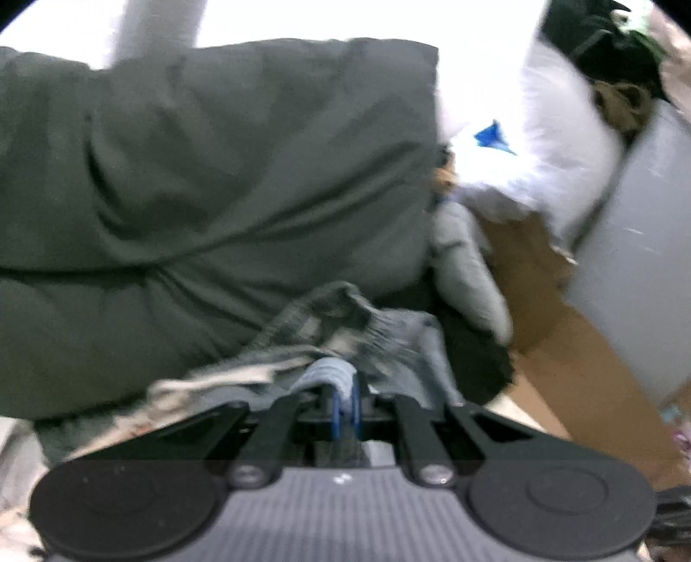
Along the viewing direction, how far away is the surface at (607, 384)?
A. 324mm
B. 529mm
B.
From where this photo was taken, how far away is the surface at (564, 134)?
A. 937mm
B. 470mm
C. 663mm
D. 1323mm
B.
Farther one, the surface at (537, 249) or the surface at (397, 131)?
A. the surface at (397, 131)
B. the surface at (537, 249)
B.
